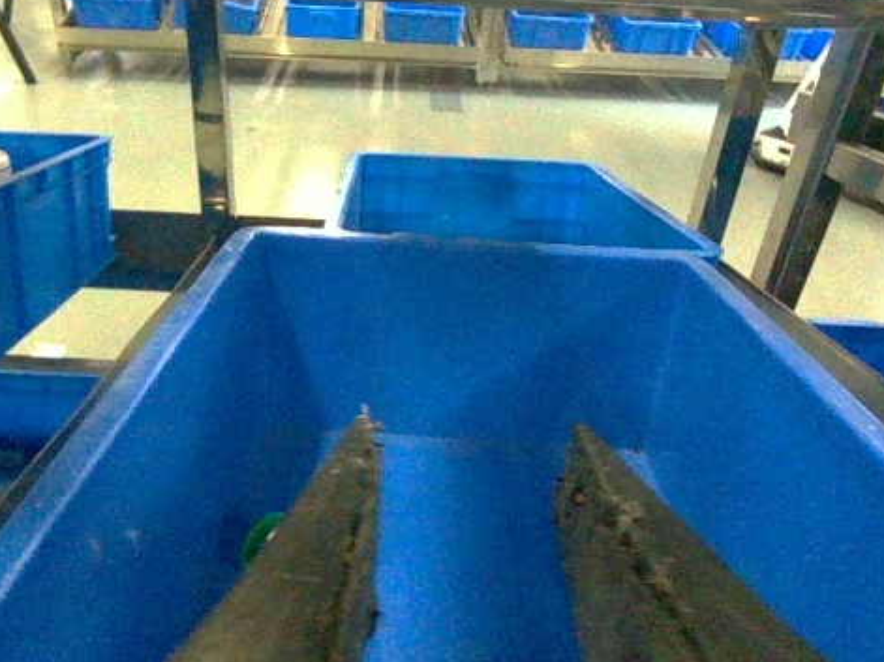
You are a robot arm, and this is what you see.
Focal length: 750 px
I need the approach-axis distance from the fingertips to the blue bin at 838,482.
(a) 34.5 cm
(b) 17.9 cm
(b)
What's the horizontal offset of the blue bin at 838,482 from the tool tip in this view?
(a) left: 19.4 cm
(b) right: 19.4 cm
(b)
